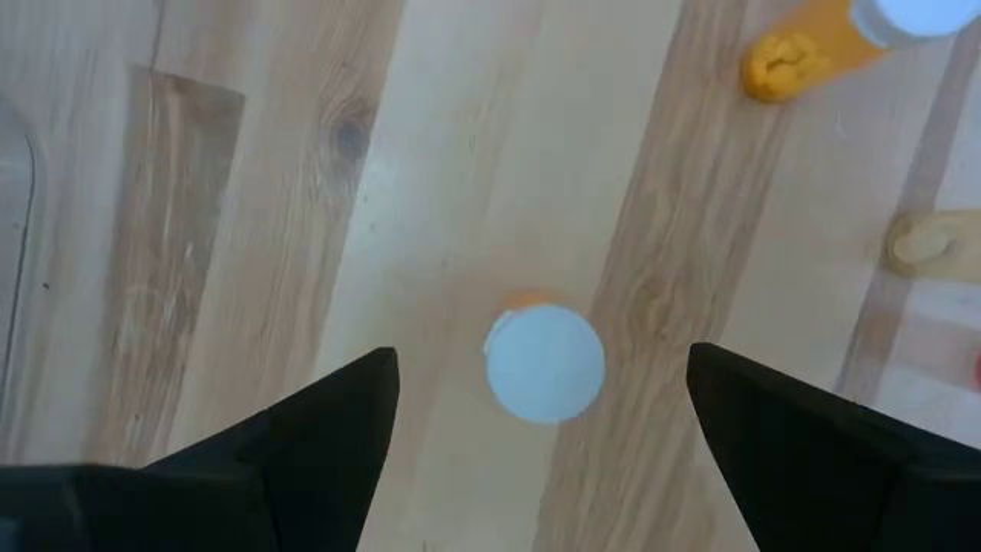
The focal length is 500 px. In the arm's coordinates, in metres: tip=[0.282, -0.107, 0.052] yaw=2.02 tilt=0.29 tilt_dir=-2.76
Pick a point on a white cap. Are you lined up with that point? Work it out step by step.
White cap: at (543, 347)
Going straight down, the gripper lands at: (540, 367)
Error right in the image: about 0.000 m
Error up in the image: about 0.005 m
Image right, in the arm's axes = (cos(yaw), sin(yaw)) = (cos(2.02), sin(2.02)) = (-0.434, 0.901)
Image up, in the arm's axes = (-sin(yaw), cos(yaw)) = (-0.901, -0.434)
Move = error right * image right + error up * image up = 0.000 * (-0.434, 0.901) + 0.005 * (-0.901, -0.434) = (-0.005, -0.002) m
Target = tip + move = (0.282, -0.107) + (-0.005, -0.002) = (0.277, -0.109) m
Distance to move = sqrt((-0.005)^2 + (-0.002)^2) = 0.005 m
Lined up (within 0.02 m)? 0.005 < 0.02, so yes
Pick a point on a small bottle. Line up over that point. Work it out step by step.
Small bottle: at (836, 36)
Going straight down, the gripper lands at: (540, 367)
Error right in the image: about 0.074 m
Error up in the image: about 0.078 m
Image right, in the arm's axes = (cos(yaw), sin(yaw)) = (cos(2.02), sin(2.02)) = (-0.434, 0.901)
Image up, in the arm's axes = (-sin(yaw), cos(yaw)) = (-0.901, -0.434)
Move = error right * image right + error up * image up = 0.074 * (-0.434, 0.901) + 0.078 * (-0.901, -0.434) = (-0.102, 0.033) m
Target = tip + move = (0.282, -0.107) + (-0.102, 0.033) = (0.180, -0.074) m
Distance to move = sqrt((-0.102)^2 + 0.033^2) = 0.107 m
Lined up already (within 0.02 m)? 0.107 >= 0.02, so no
